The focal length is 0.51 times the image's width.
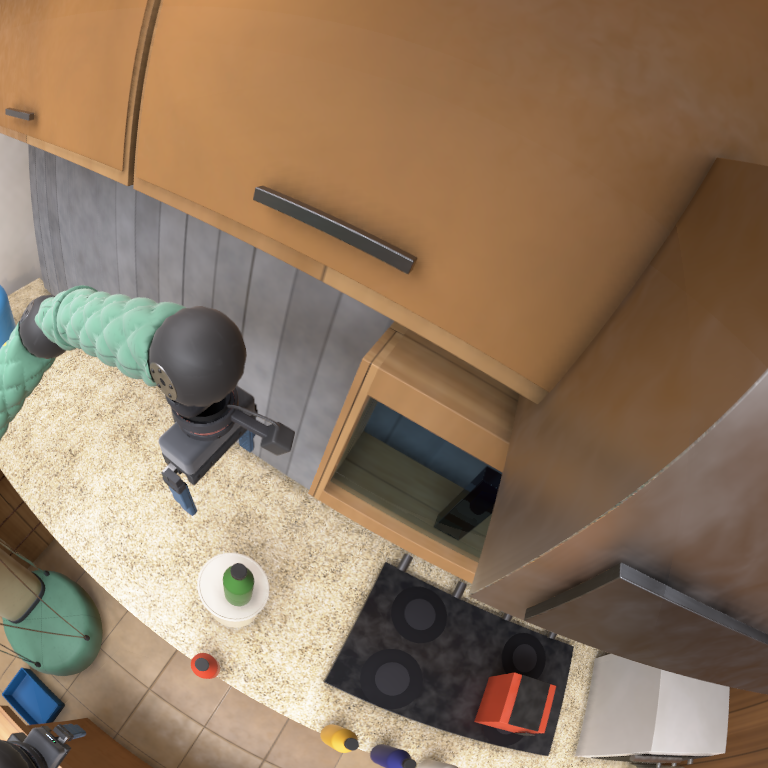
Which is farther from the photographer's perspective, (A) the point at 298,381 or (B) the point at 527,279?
(A) the point at 298,381

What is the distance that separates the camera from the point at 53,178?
98.3 cm

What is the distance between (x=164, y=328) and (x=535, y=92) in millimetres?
419

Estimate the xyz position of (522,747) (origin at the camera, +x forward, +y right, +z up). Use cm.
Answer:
(83.4, 45.7, -119.9)

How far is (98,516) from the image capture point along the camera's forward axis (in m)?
0.972

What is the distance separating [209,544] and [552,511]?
3.631 ft

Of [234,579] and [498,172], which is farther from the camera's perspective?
[234,579]

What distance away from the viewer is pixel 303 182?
0.461m

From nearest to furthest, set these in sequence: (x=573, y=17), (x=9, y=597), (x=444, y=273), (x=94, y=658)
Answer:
(x=573, y=17) < (x=444, y=273) < (x=9, y=597) < (x=94, y=658)

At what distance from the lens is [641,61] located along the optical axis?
23.3cm

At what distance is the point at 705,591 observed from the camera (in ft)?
0.768

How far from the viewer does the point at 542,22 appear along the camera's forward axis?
250 millimetres

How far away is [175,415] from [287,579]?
0.959 m

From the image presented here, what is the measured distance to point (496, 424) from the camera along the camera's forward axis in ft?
1.874

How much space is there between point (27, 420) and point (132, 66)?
130.6cm

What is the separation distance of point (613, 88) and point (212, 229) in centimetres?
87.9

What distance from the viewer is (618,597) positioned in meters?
0.249

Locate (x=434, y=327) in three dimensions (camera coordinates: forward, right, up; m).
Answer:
(0.518, 0.068, 0.076)

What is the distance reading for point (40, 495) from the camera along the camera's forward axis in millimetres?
912

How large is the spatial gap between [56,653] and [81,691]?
0.923 ft

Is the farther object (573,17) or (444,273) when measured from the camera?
(444,273)

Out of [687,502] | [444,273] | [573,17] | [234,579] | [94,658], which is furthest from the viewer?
[94,658]

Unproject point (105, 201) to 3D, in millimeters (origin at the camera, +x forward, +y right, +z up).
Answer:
(939, -897, 587)
